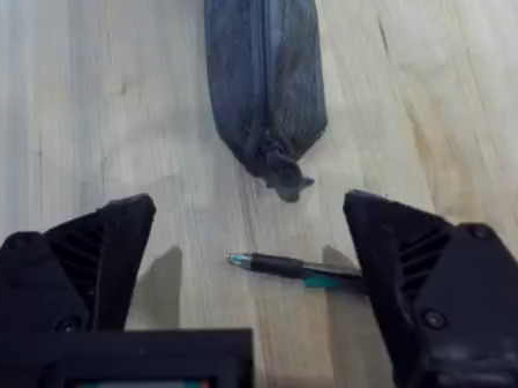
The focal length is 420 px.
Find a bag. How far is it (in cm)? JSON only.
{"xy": [262, 40], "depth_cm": 23.8}
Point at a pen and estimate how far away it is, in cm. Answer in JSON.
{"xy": [322, 276], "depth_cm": 27.7}
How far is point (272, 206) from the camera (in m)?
0.299
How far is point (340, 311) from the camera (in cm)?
27.8
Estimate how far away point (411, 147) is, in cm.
31.5
